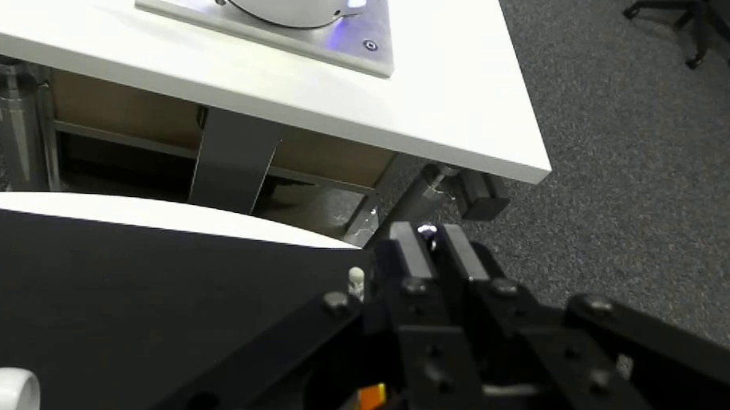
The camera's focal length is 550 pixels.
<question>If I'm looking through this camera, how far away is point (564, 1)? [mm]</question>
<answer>About 2624 mm.</answer>
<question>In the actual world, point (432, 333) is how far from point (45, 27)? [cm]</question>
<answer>About 45.1 cm.</answer>
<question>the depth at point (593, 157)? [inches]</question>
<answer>About 78.0 in.</answer>
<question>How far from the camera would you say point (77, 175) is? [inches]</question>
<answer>About 32.8 in.</answer>
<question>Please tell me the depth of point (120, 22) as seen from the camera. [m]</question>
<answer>About 0.454 m.</answer>
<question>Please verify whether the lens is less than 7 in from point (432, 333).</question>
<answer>Yes.</answer>
